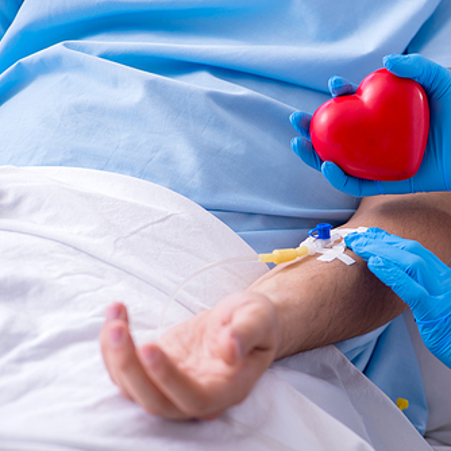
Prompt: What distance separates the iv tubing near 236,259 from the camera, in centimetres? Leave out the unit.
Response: 47.6

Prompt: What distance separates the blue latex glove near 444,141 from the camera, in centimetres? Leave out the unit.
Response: 54.5

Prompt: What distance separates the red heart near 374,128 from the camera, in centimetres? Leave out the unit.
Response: 48.9

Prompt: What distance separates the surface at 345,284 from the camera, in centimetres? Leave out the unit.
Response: 50.0

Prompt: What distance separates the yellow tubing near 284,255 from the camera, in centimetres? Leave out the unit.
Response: 47.3

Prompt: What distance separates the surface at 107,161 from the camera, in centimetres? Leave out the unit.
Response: 52.1

